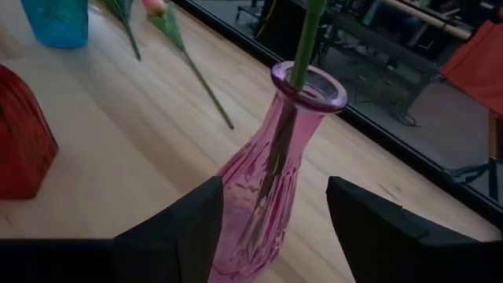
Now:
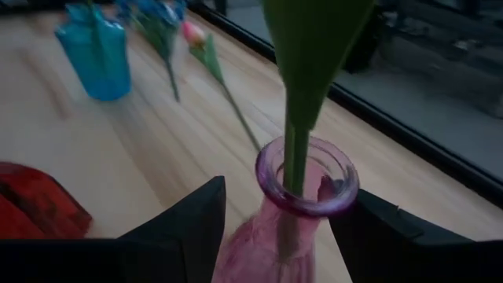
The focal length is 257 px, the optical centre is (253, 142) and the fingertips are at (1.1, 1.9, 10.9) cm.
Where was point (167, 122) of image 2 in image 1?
[130, 76]
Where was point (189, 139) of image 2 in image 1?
[154, 92]
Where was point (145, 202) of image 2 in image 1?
[115, 141]
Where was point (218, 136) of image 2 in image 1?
[181, 92]
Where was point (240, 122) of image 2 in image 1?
[201, 82]
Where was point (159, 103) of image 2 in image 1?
[120, 58]
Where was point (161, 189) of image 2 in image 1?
[133, 134]
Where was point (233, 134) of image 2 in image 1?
[193, 91]
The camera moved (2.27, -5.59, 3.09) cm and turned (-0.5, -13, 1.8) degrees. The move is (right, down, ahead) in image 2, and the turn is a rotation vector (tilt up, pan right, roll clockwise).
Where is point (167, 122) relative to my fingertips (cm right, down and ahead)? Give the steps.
In image 1: (130, 76)
Lens distortion: small
Without the rotation = (130, 76) rotated by (0.5, 13, -1.8) degrees = (194, 81)
Parallax in y = 81 - 122 = -41 px
Pixels from centre = 81 - 142 = -61 px
Depth = (focal length * move down - pixels from centre * move ahead) / parallax = (257 * (-5.59) - (-61) * 3.09) / (-41) = (-1436.63 - (-188.49)) / (-41) = -1248.14 / (-41) = 30.4 cm
Right of the camera ~ -10.3 cm
Down from the camera ~ -2.5 cm
From the fingertips = (right, down, depth) - fingertips = (-10.3, -2.5, 30.4) - (1.1, 1.9, 10.9) = (-11.4, -4.4, 19.5) cm
Would the fingertips close on that exact spot? no
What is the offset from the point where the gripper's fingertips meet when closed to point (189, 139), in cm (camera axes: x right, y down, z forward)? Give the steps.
In image 1: (154, 92)
Lens distortion: small
Without the rotation = (154, 92) rotated by (0.5, 13, -1.8) degrees = (215, 95)
Parallax in y = 95 - 139 = -44 px
Pixels from centre = 95 - 142 = -47 px
Depth = (focal length * move down - pixels from centre * move ahead) / parallax = (257 * (-5.59) - (-47) * 3.09) / (-44) = (-1436.63 - (-145.23)) / (-44) = -1291.4 / (-44) = 29.4 cm
Right of the camera = (x - centre x) * depth / focal length = (189 - 253) * 29.4 / 257 = -7.3 cm
Down from the camera = (y - centre y) * depth / focal length = (139 - 142) * 29.4 / 257 = -0.3 cm
From the fingertips = (right, down, depth) - fingertips = (-7.3, -0.3, 29.4) - (1.1, 1.9, 10.9) = (-8.4, -2.2, 18.5) cm
Would the fingertips close on that exact spot? no
